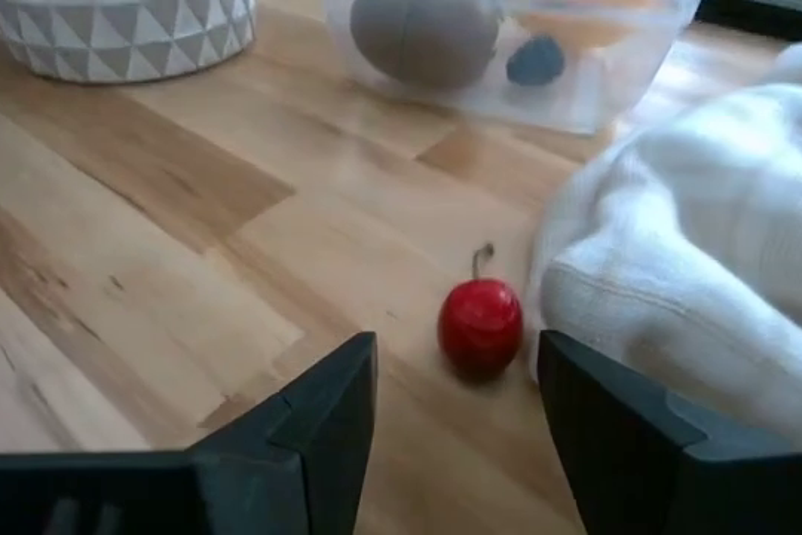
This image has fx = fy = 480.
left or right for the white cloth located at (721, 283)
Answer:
right
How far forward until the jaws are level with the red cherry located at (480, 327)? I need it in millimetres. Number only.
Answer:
5
